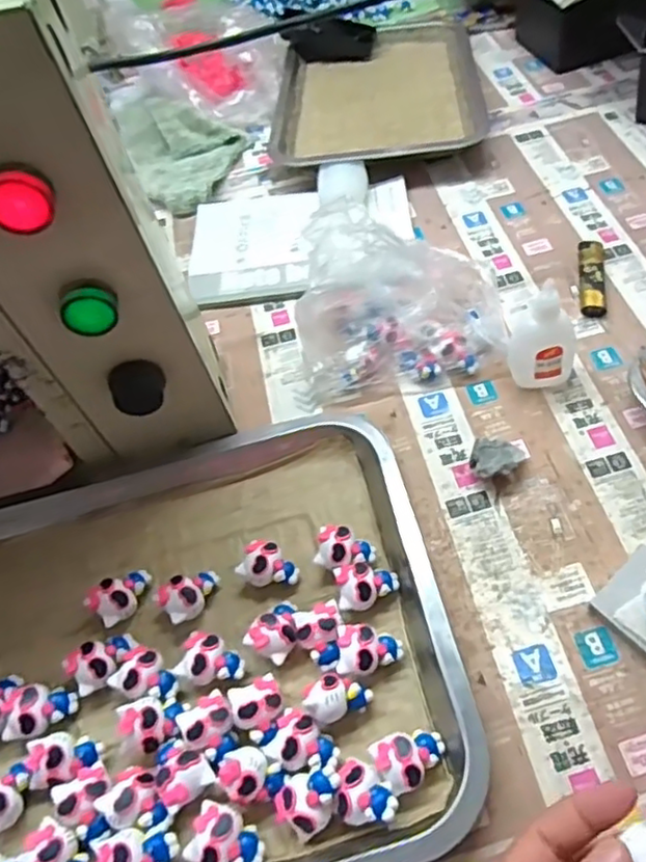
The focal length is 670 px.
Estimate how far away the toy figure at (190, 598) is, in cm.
39.0
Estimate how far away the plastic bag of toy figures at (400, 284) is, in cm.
46.9
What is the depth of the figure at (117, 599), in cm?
39.4
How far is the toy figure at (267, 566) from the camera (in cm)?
39.8
